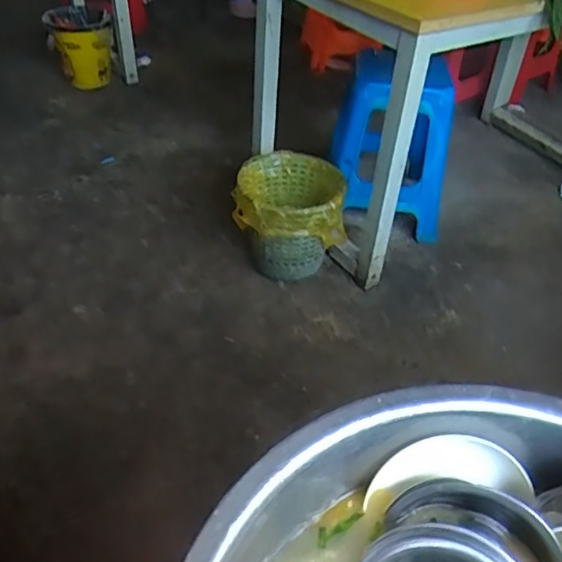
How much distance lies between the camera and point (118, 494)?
1.155 meters

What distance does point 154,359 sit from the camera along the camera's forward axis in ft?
4.623

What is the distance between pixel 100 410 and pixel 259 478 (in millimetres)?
899

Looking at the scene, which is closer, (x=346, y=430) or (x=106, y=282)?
(x=346, y=430)

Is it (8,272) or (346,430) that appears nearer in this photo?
(346,430)

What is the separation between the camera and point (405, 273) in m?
1.699

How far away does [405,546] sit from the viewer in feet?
1.746

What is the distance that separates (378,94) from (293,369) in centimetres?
81.8

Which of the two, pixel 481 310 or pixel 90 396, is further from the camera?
pixel 481 310

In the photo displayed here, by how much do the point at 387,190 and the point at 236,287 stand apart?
503 millimetres

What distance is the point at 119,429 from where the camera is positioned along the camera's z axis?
1265 millimetres

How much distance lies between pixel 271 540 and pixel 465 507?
201 mm

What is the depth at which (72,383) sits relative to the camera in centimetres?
136.5

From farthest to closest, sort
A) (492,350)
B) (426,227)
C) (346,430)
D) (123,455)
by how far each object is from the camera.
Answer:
(426,227)
(492,350)
(123,455)
(346,430)

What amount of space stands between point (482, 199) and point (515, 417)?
1.707 meters

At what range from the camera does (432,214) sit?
1848mm

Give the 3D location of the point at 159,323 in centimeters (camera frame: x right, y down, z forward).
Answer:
(-31.6, 11.1, 151.5)

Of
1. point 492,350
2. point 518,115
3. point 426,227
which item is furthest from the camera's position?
point 518,115

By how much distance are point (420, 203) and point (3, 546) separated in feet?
4.568

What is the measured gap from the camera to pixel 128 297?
5.220 ft

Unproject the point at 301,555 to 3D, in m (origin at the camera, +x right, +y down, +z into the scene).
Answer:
(0.019, 0.255, 0.541)

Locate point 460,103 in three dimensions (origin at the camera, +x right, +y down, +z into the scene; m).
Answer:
(0.798, -0.787, 2.579)

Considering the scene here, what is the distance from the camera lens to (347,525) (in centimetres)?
56.8
